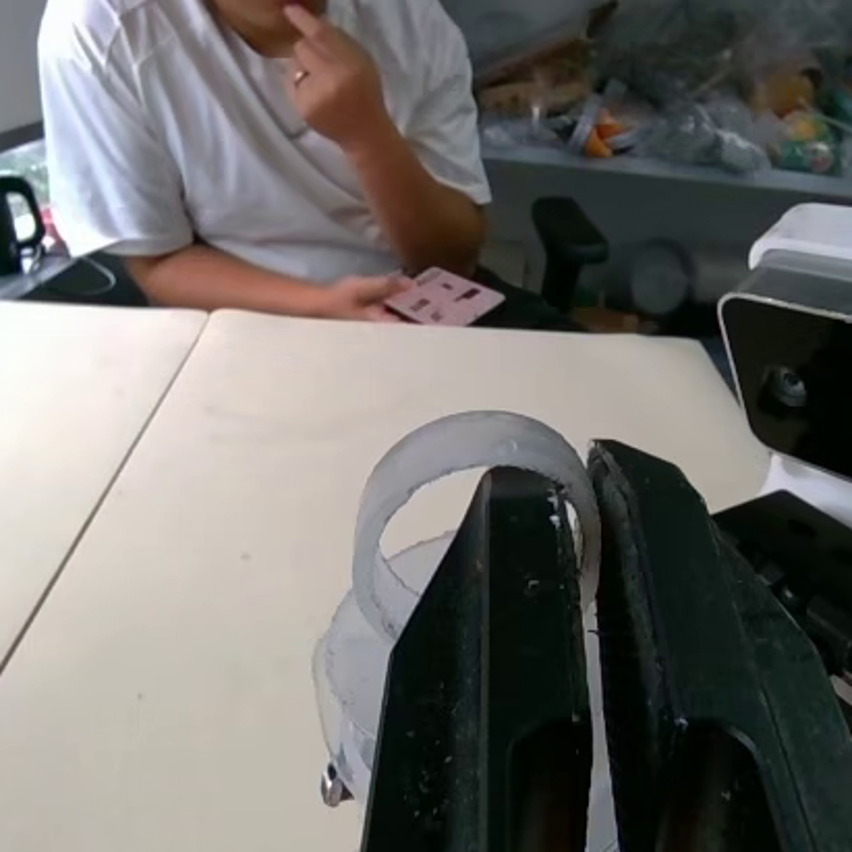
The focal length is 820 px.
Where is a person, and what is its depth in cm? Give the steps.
Pixel: (249, 106)
Edges: (44, 115), (475, 115)
Size in pixels = 475 - 44 = 431 px
Actual size: about 46.3 cm
Depth = focal length * actual size / size in pixels = 820 * 46.3 / 431 = 88.1 cm
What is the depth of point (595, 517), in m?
0.09
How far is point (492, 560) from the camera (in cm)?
7.4
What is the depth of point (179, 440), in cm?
47.2
